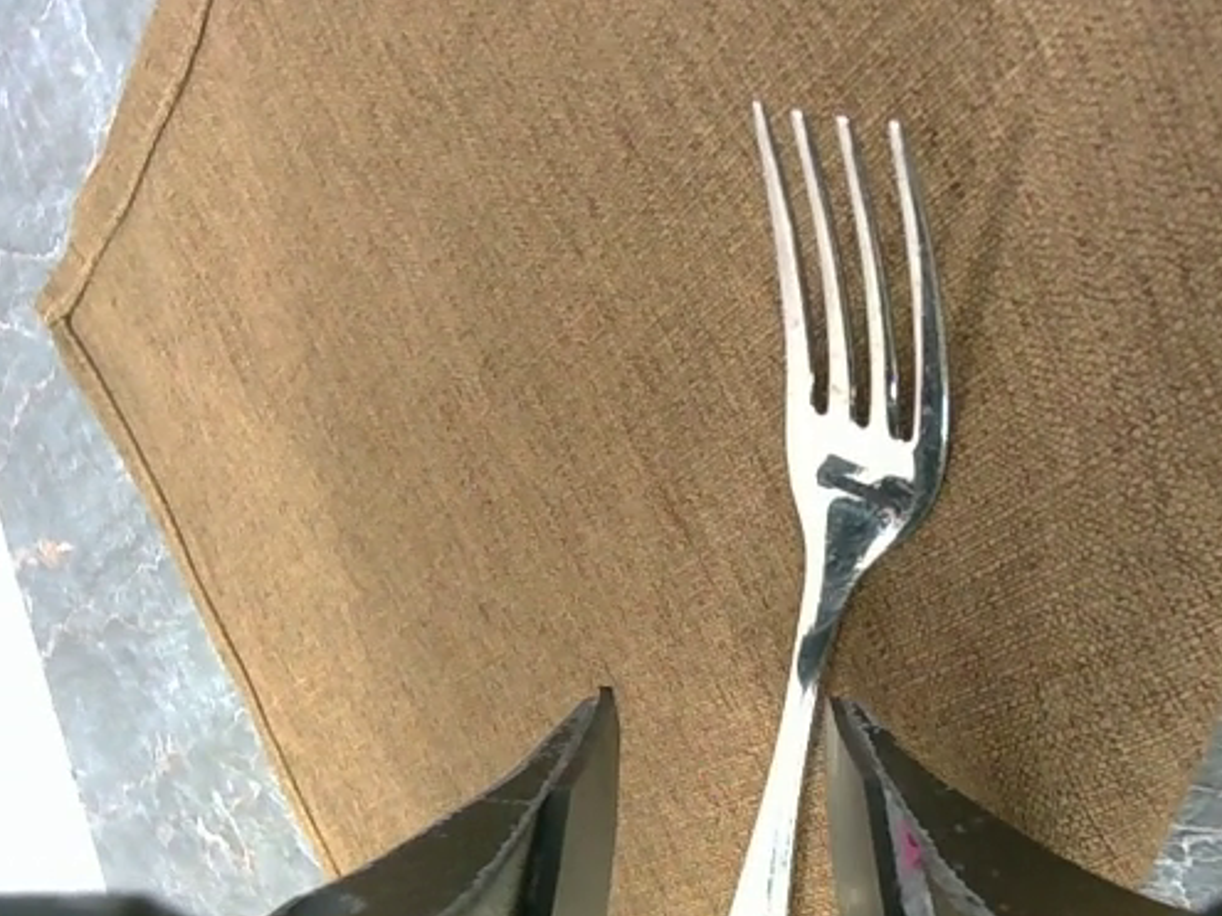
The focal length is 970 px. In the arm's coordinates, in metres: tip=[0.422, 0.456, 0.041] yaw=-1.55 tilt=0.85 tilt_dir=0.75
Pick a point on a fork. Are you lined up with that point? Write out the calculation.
Fork: pixel (867, 465)
Where the gripper would land if lowered straight down: (787, 685)
Gap right in the image ≈ 0.016 m
Gap up in the image ≈ 0.039 m
Image right, in the arm's axes = (cos(yaw), sin(yaw)) = (cos(-1.55), sin(-1.55)) = (0.021, -1.000)
Image up, in the arm's axes = (-sin(yaw), cos(yaw)) = (1.000, 0.021)
Move = gap right * image right + gap up * image up = 0.016 * (0.021, -1.000) + 0.039 * (1.000, 0.021) = (0.039, -0.015) m
New position = tip + move = (0.422, 0.456) + (0.039, -0.015) = (0.461, 0.441) m
Length of the move = sqrt(0.039^2 + (-0.015)^2) = 0.042 m
Lined up (within 0.02 m)? 0.042 >= 0.02, so no
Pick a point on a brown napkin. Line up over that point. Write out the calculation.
Brown napkin: pixel (411, 297)
Where the gripper would land if lowered straight down: (787, 685)
Gap right in the image ≈ -0.091 m
Gap up in the image ≈ 0.064 m
Image right, in the arm's axes = (cos(yaw), sin(yaw)) = (cos(-1.55), sin(-1.55)) = (0.021, -1.000)
Image up, in the arm's axes = (-sin(yaw), cos(yaw)) = (1.000, 0.021)
Move = gap right * image right + gap up * image up = -0.091 * (0.021, -1.000) + 0.064 * (1.000, 0.021) = (0.062, 0.092) m
New position = tip + move = (0.422, 0.456) + (0.062, 0.092) = (0.484, 0.548) m
Length of the move = sqrt(0.062^2 + 0.092^2) = 0.111 m
Lined up before moving (within 0.02 m)? 0.111 >= 0.02, so no
